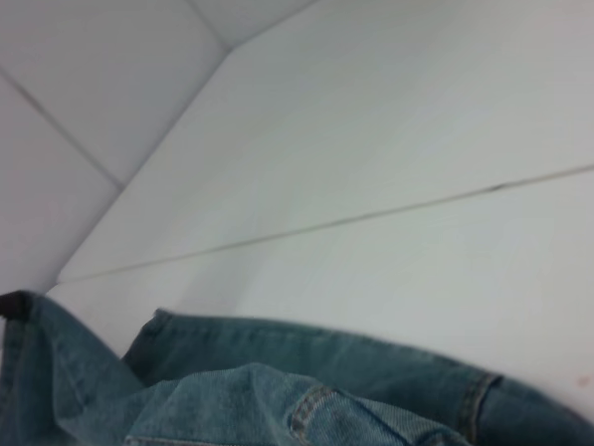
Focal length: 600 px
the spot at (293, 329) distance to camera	44 centimeters
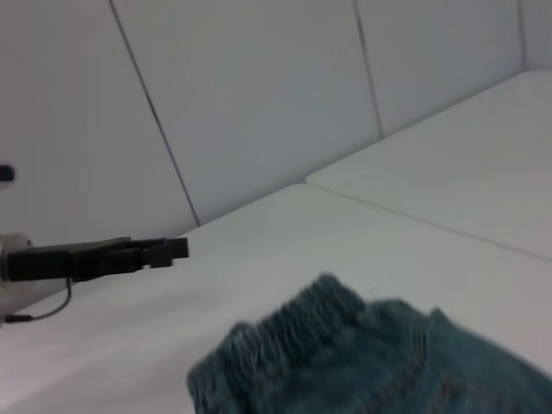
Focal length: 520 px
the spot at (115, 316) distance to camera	67 centimeters
